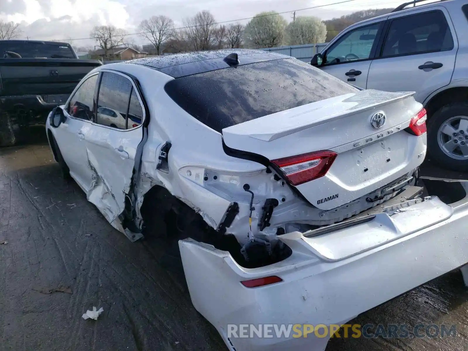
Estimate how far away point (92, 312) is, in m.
2.725
